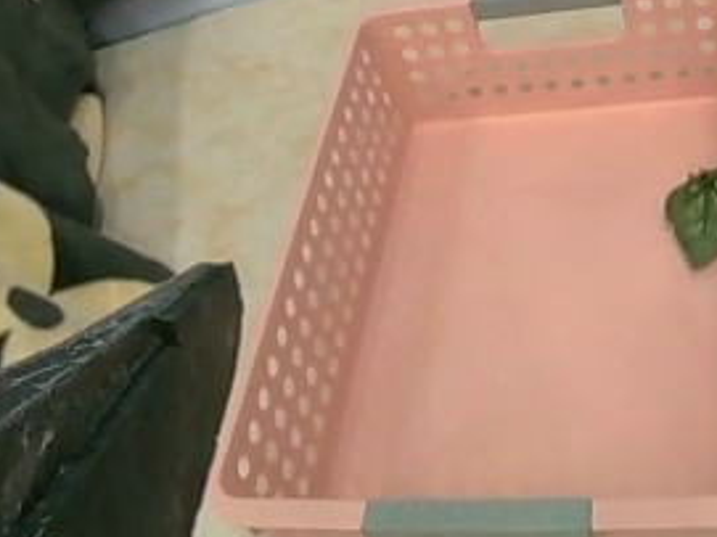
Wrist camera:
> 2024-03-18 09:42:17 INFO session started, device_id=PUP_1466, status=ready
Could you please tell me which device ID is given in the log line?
The device ID in the log line is PUP_1466.
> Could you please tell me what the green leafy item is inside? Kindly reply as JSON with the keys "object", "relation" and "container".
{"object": "green leafy item", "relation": "in", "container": "pink basket"}
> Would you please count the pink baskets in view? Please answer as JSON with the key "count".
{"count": 1}
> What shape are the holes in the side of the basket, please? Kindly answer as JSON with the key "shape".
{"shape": "oval"}
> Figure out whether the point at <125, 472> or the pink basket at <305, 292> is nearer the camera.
The point at <125, 472>.
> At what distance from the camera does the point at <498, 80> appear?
22.5 inches.
